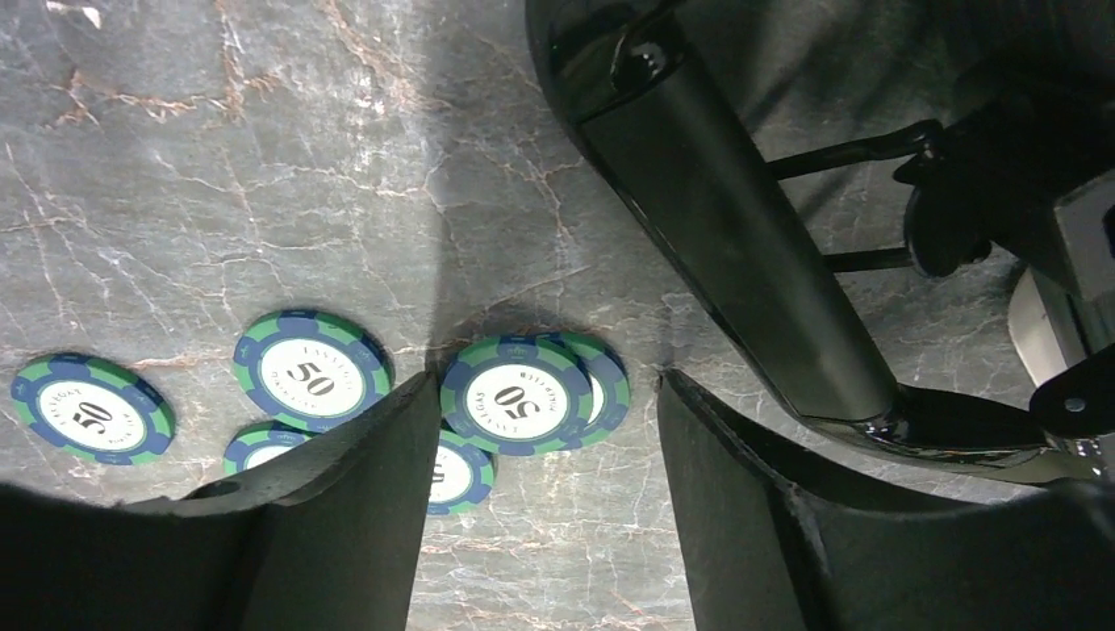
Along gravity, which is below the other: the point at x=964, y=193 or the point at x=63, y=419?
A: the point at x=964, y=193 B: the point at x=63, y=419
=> B: the point at x=63, y=419
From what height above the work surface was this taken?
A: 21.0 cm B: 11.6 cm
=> B: 11.6 cm
